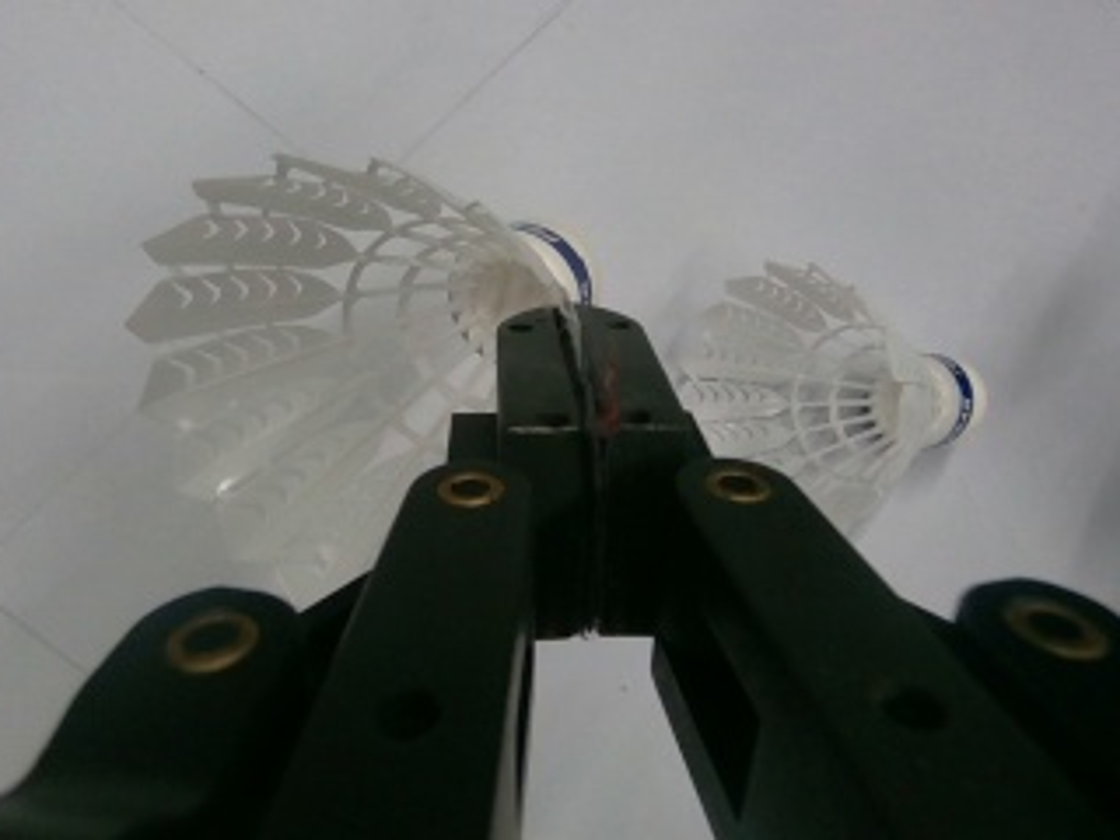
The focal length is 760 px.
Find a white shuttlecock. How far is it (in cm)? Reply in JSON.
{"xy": [817, 397], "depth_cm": 19.3}
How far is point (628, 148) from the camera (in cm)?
22.1
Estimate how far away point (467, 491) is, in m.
0.08
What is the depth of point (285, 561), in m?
0.16
